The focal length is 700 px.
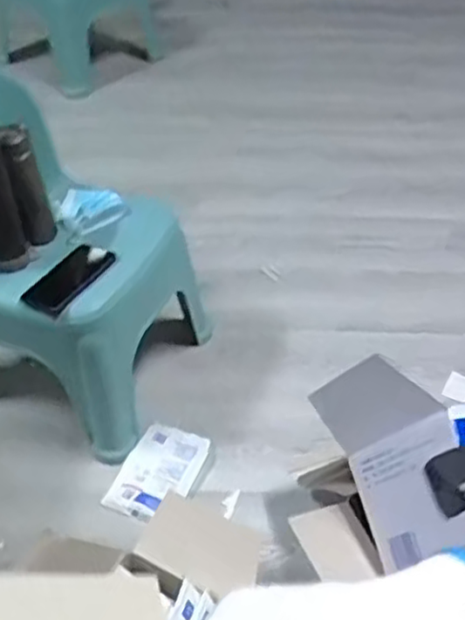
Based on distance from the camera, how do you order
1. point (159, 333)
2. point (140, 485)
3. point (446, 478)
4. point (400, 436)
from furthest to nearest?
point (159, 333) → point (140, 485) → point (400, 436) → point (446, 478)

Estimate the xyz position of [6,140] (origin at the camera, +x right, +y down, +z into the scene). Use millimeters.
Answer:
(-344, -256, 1088)

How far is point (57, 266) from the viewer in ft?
4.021

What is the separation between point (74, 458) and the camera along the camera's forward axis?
1331 millimetres

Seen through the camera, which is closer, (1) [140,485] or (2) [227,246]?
(1) [140,485]

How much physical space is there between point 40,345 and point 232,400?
46.8 centimetres

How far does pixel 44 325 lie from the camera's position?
111.0cm

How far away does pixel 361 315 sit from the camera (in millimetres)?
1678

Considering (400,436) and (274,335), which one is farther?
(274,335)

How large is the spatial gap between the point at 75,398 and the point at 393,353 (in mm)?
735

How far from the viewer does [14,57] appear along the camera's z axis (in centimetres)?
225.4

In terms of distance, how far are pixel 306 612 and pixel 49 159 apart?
1.114 m

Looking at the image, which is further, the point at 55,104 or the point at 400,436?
the point at 55,104

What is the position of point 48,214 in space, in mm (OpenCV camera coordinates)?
(-318, -163, 1223)

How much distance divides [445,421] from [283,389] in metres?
0.619

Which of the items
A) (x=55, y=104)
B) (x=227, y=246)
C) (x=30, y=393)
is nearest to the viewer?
(x=30, y=393)

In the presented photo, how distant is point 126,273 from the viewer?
1.361 m

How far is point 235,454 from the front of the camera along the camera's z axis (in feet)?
4.183

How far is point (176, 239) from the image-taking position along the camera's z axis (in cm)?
129.6

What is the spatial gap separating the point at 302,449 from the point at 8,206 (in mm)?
664

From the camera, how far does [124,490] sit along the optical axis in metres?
1.212

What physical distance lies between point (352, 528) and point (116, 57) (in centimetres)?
182.0

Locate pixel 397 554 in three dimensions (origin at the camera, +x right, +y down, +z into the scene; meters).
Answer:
(0.213, 0.315, 0.876)
